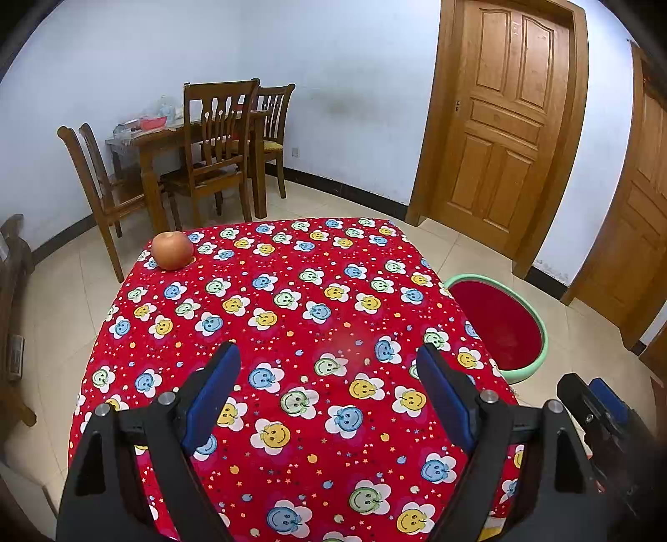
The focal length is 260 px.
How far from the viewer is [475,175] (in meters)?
1.502

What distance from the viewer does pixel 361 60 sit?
1317 millimetres

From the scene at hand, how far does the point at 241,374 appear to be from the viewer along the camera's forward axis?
0.257 m

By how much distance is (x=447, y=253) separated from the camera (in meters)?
1.541

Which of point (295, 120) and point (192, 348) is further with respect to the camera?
point (295, 120)

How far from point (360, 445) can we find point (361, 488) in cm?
4.5

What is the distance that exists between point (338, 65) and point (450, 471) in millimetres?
2153

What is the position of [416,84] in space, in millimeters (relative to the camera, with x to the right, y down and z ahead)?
(546, -1222, 1230)

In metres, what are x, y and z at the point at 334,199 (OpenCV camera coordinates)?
(0.029, -0.622, 2.019)

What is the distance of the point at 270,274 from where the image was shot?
39.1 centimetres

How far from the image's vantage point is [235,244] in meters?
0.453

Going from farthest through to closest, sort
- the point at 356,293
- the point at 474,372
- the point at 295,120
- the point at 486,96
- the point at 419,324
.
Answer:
the point at 295,120 > the point at 486,96 > the point at 356,293 > the point at 419,324 > the point at 474,372

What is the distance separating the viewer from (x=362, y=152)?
1.743 metres

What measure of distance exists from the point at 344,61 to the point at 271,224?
5.618 feet

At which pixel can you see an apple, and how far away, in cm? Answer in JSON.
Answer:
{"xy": [172, 250], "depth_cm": 36.2}

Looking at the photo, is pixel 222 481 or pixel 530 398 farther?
pixel 530 398

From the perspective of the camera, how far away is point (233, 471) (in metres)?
0.169

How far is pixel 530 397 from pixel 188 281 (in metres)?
1.243
